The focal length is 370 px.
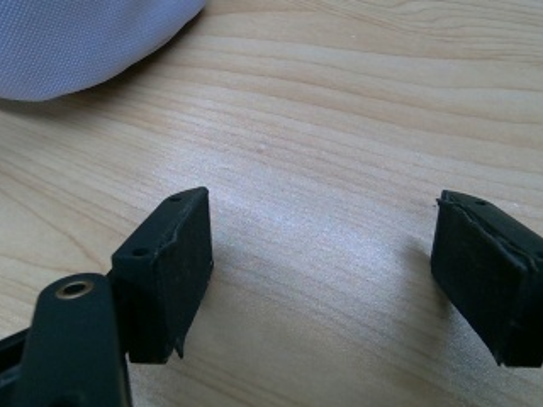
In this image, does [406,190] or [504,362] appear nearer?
[504,362]

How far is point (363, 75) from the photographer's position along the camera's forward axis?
139mm

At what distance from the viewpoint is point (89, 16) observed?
0.113 metres

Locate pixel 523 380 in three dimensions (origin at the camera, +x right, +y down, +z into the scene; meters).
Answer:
(0.062, 0.044, 0.087)

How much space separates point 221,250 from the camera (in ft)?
0.354

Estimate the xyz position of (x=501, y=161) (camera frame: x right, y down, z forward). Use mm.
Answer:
(77, -14, 118)

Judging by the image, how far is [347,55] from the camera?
0.145 metres

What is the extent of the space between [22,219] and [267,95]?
8.9 centimetres

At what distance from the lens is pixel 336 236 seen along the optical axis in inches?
4.26

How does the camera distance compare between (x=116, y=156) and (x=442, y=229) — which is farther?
(x=116, y=156)

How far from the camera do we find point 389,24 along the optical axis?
0.502 feet

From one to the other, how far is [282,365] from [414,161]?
76 mm

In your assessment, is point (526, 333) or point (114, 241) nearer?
point (526, 333)

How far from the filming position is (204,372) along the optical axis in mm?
92

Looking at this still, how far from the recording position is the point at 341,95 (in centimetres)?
13.5

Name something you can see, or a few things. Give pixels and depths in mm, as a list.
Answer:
- grey case (61, 41): 111 mm

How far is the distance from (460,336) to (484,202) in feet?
0.119

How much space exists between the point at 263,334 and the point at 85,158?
83mm
